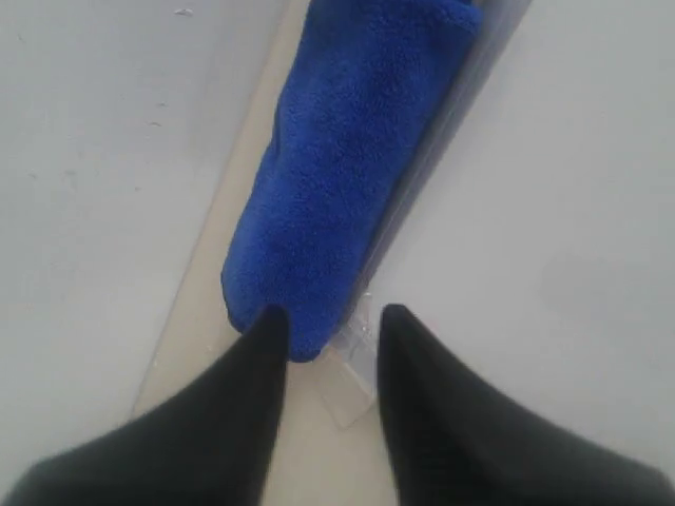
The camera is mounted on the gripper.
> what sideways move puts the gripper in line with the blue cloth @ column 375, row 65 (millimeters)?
11 millimetres to the right
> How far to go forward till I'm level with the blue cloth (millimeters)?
64 millimetres
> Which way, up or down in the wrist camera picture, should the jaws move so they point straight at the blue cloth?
up
